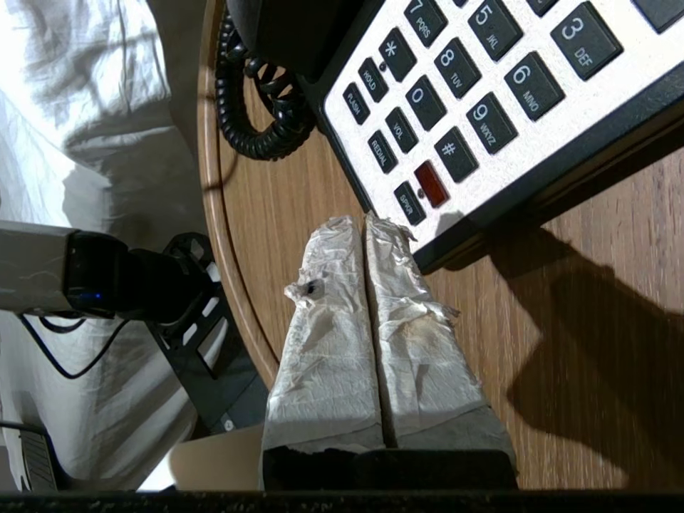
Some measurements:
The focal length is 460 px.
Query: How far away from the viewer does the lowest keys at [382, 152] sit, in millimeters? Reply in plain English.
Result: The lowest keys at [382, 152] sits about 170 millimetres away.
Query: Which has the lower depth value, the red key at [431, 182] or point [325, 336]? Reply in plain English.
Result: Point [325, 336] is closer to the camera.
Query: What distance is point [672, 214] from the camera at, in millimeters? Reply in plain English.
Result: Looks like 137 millimetres.
